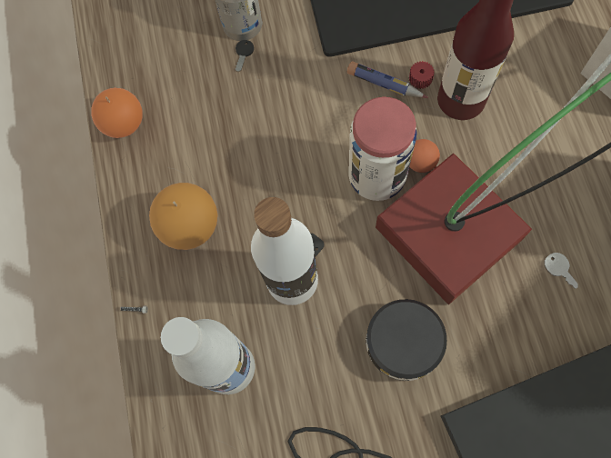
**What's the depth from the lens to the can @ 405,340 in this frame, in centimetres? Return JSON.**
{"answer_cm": 68.7}

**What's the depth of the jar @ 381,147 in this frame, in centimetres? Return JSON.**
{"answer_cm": 64.8}

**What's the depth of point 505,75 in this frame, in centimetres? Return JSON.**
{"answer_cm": 81.8}

